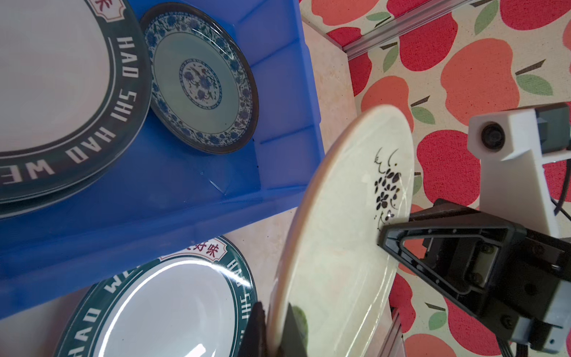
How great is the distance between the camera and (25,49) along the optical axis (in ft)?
0.462

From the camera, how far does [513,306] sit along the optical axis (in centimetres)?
16.8

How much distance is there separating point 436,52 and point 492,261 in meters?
0.624

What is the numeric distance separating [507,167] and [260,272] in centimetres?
26.0

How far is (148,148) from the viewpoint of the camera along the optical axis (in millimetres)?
210

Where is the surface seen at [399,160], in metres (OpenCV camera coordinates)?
(0.071, -0.010, 0.157)

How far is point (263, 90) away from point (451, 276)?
0.258 m

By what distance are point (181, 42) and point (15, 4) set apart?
0.417 feet

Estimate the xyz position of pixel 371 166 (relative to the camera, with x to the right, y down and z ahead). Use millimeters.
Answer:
(47, -7, 138)

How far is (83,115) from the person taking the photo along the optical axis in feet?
0.517

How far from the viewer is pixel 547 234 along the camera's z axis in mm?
176

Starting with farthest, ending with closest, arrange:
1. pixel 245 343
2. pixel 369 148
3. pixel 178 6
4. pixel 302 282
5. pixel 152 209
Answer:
pixel 178 6, pixel 152 209, pixel 369 148, pixel 302 282, pixel 245 343

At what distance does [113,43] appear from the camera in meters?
0.173

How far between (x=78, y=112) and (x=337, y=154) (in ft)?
0.587

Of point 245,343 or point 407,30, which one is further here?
point 407,30

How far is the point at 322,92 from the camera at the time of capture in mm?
531

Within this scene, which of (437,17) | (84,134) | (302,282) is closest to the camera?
(302,282)

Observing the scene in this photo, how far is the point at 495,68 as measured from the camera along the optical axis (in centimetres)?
57.3

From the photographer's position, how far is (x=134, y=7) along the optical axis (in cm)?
21.4

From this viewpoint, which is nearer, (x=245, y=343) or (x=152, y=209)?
(x=245, y=343)

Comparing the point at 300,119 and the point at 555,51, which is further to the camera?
the point at 555,51

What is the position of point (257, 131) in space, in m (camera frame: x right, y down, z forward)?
(-0.039, -0.059, 0.320)

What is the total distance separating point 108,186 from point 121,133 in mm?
45
